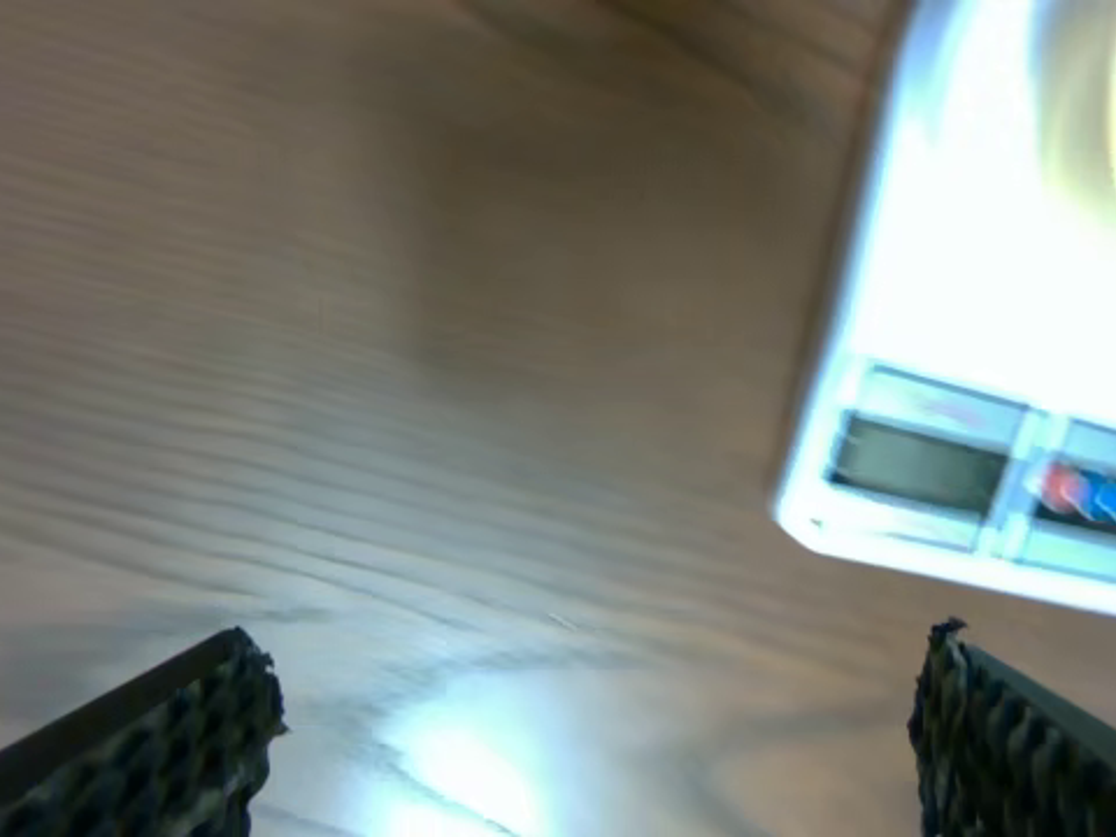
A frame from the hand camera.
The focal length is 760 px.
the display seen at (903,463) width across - 2.1 cm
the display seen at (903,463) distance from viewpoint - 23.8 cm
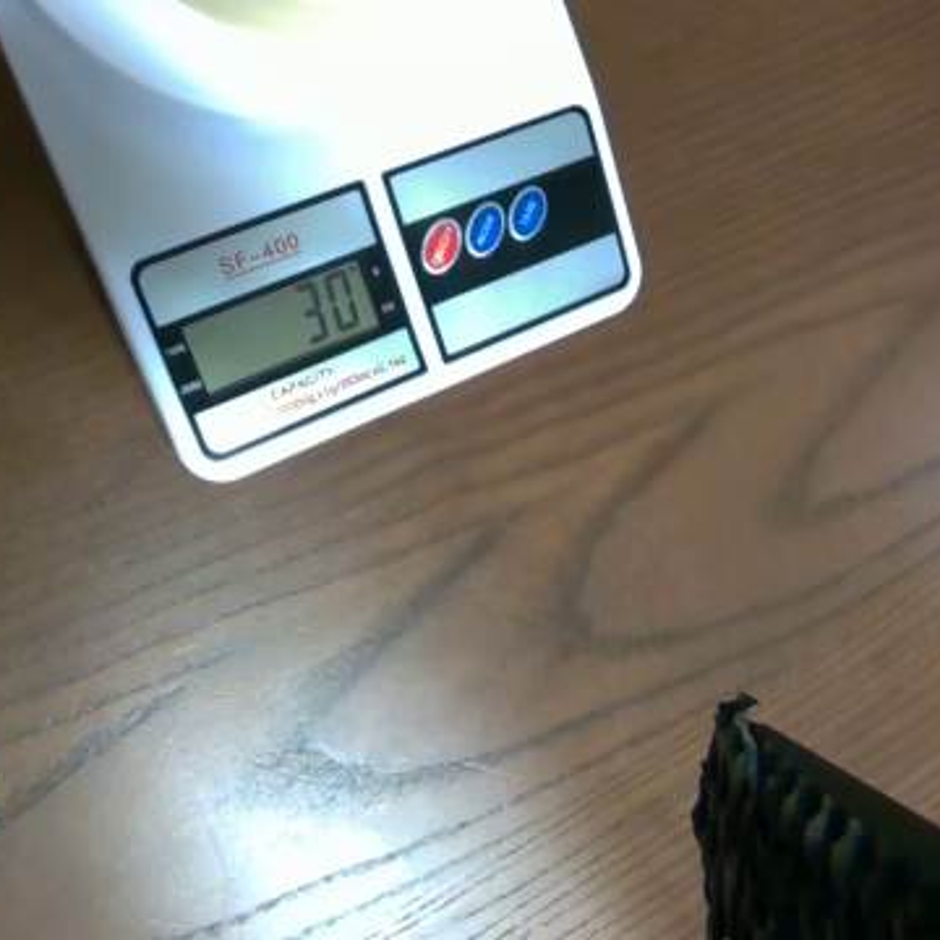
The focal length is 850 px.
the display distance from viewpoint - 23.0 cm
